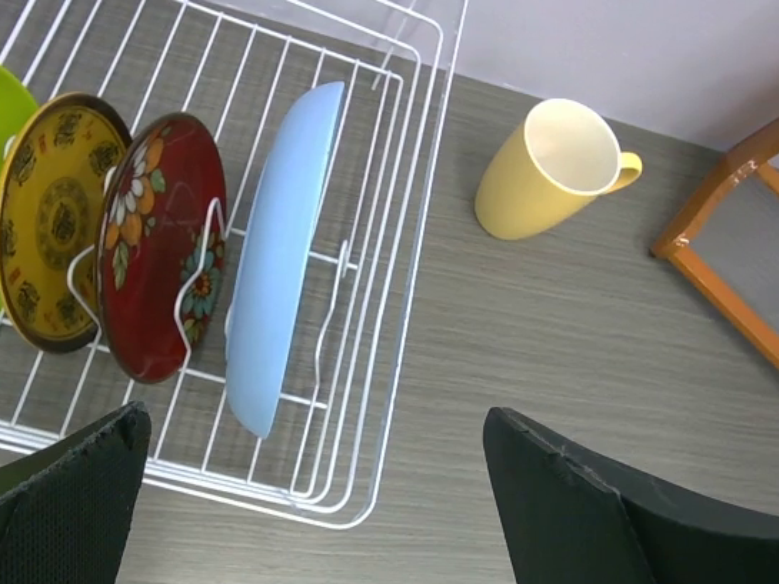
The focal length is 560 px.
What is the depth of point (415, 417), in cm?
42.7
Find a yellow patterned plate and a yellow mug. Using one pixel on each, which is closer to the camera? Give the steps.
Yellow patterned plate: pixel (49, 206), depth ≈ 31.8 cm
Yellow mug: pixel (563, 160), depth ≈ 44.4 cm
Depths: 31.8 < 44.4
Closer to the camera: yellow patterned plate
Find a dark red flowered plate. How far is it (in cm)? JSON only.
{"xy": [169, 177], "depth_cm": 32.7}
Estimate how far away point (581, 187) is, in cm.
43.0
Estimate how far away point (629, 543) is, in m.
0.08
